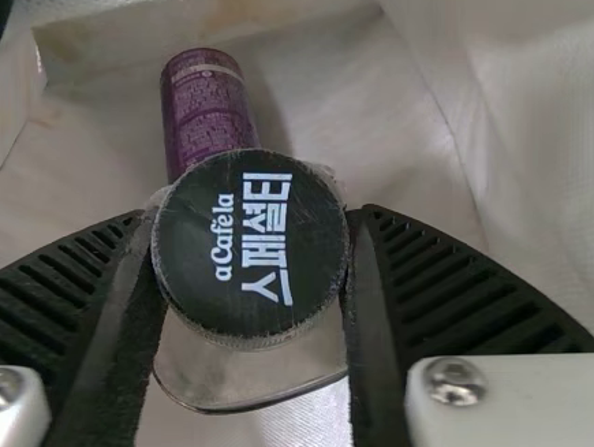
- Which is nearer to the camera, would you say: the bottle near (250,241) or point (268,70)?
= bottle near (250,241)
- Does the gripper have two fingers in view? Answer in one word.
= Yes
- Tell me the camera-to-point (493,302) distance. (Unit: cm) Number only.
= 8.6
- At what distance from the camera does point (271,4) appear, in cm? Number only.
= 42.1
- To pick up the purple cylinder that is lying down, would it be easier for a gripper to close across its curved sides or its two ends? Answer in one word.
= Sides
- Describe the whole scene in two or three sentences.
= Two black, ribbed gripper fingers are on either side of an object with a round black top printed with white lettering. Behind it, a purple cylindrical container lies on a cream-colored surface with pale raised sides. A shiny, pale object with a rounded edge is partly visible below the black top.
